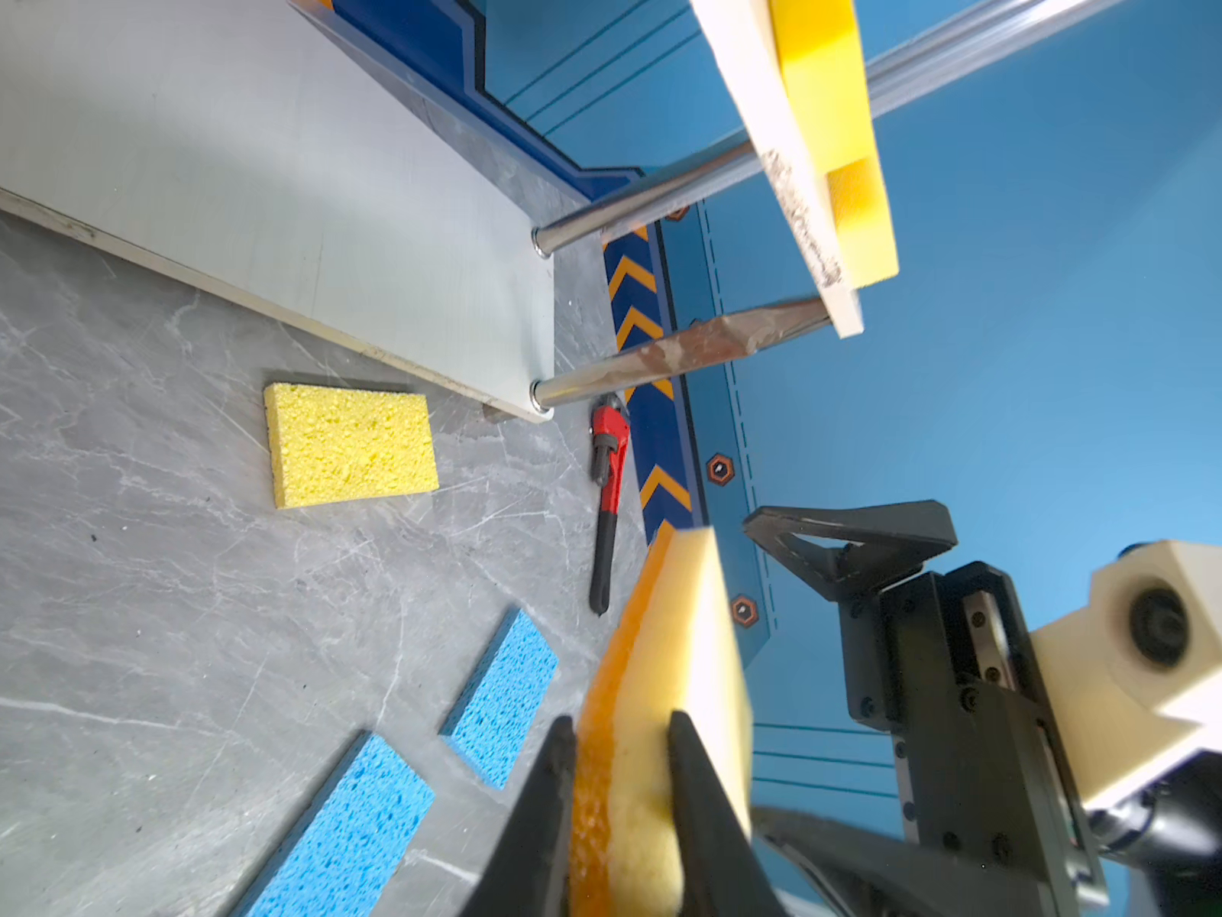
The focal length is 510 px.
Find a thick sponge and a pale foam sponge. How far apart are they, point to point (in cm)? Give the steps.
Thick sponge: pixel (495, 711), depth: about 44.2 cm
Pale foam sponge: pixel (347, 441), depth: about 37.1 cm
Gap in the image plane: about 23.4 cm
Depth gap = 44.2 - 37.1 = 7.1 cm
Distance = sqrt(gap in the image plane^2 + depth gap^2) = sqrt(23.4^2 + 7.1^2) = 24.5 cm
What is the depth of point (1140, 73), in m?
0.535
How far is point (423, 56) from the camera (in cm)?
52.7
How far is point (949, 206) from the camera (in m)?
0.618
